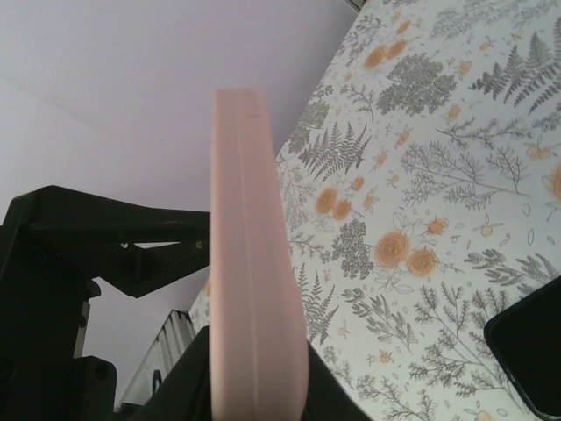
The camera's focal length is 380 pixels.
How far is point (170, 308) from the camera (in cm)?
81.7
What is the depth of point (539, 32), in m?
0.36
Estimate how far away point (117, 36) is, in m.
0.61
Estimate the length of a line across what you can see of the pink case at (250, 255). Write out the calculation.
True size: about 1.1 cm
Opposite edges: (211, 255), (289, 255)
Size in pixels = 289 - 211 = 78 px
